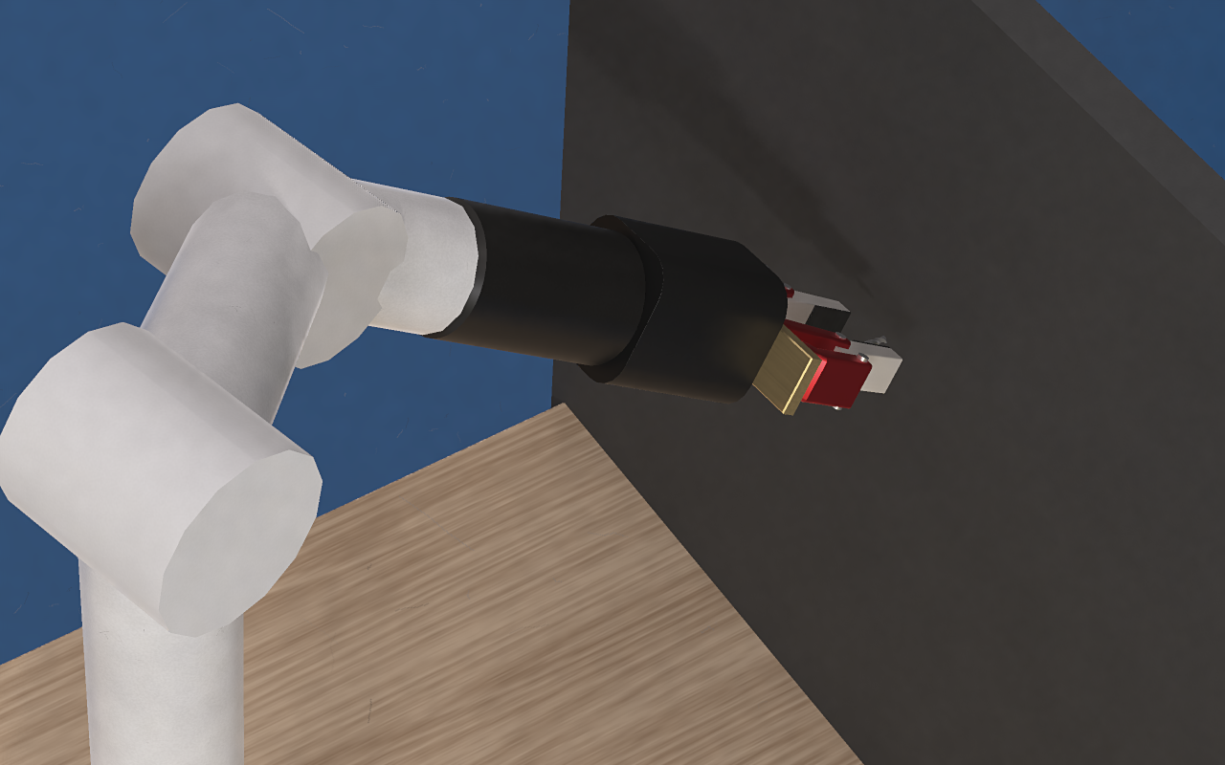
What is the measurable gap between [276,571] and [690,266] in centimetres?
28.7

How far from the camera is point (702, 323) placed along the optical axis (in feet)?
3.844

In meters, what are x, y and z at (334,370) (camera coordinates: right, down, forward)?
(-0.247, -0.011, 2.892)

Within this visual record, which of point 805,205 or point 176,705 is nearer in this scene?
point 176,705

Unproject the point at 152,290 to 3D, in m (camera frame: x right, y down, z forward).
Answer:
(-0.416, -0.084, 2.945)

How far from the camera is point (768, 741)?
151.3 cm

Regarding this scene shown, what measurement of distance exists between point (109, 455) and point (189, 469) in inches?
0.95

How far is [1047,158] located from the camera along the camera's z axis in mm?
1162

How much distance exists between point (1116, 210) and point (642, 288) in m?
0.168

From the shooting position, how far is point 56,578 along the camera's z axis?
2728 millimetres

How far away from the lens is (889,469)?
136.5 cm

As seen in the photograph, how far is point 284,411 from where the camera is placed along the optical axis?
2858 millimetres

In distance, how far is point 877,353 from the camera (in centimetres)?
123.7

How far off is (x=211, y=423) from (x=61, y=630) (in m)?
1.846

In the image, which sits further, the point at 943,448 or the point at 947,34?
the point at 943,448

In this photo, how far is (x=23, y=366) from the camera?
287.9 centimetres

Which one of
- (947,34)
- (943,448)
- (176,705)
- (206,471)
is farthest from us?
(943,448)

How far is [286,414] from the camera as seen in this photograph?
9.371 feet

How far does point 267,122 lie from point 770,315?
214 millimetres

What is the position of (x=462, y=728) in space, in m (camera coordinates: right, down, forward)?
(-0.070, 0.161, 1.510)

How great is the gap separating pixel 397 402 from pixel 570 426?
125.1cm

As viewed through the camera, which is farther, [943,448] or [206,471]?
[943,448]

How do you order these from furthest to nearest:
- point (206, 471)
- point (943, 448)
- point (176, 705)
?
point (943, 448)
point (176, 705)
point (206, 471)
